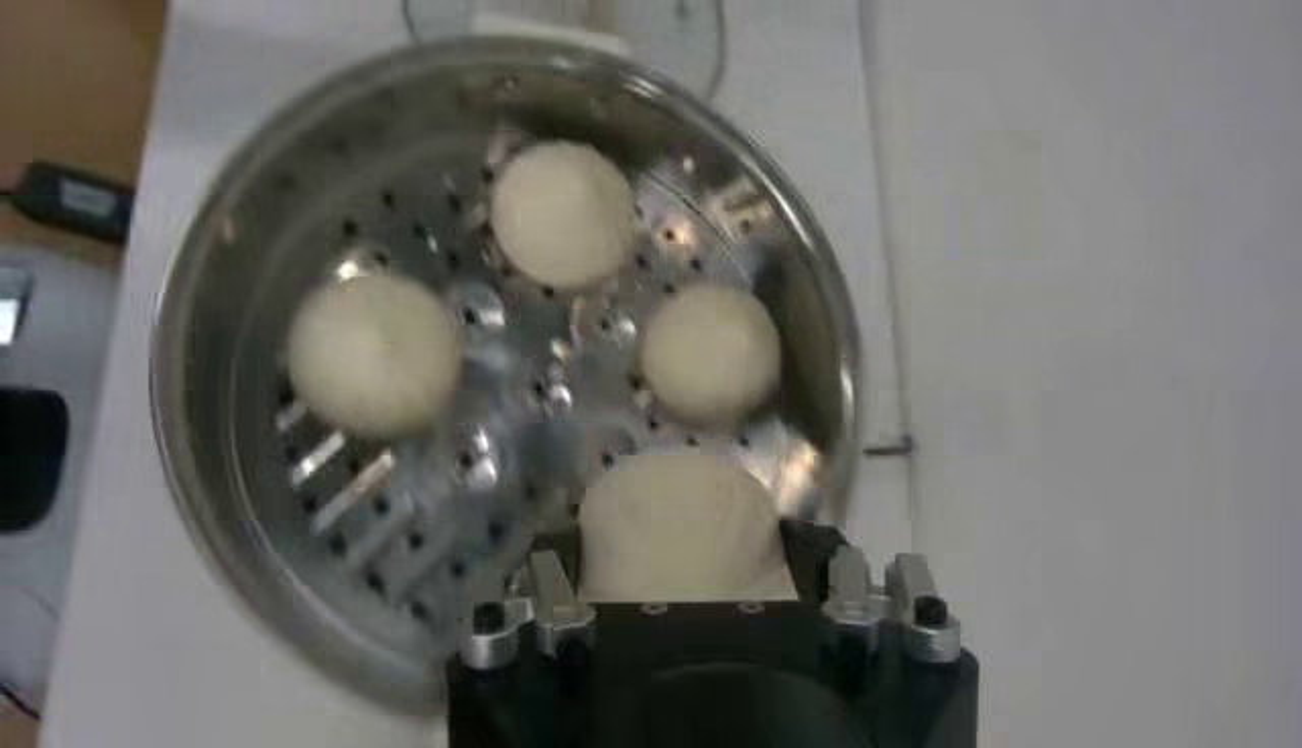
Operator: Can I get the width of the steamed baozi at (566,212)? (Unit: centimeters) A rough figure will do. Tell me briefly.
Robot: The width of the steamed baozi at (566,212) is 7 cm.
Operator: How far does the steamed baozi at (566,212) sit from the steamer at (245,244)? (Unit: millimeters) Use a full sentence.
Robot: As the crow flies, the steamer at (245,244) to the steamed baozi at (566,212) is 144 mm.
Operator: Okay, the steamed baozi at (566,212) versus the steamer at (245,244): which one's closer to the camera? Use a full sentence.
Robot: Of the steamed baozi at (566,212) and the steamer at (245,244), the camera is closer to the steamer.
